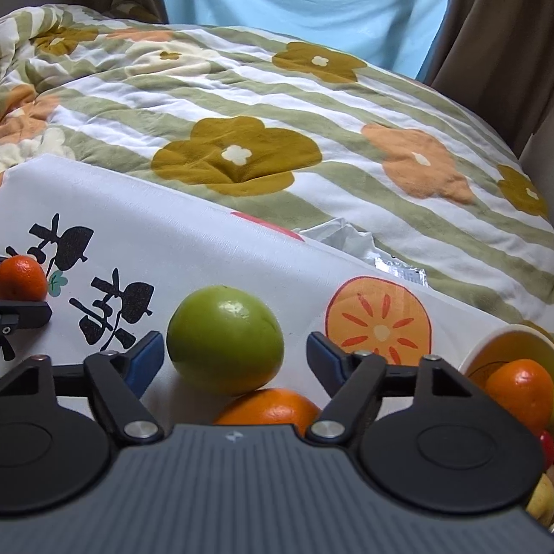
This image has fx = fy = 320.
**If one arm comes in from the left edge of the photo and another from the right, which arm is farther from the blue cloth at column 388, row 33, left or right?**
Left

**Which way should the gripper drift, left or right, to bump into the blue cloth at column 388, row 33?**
Right

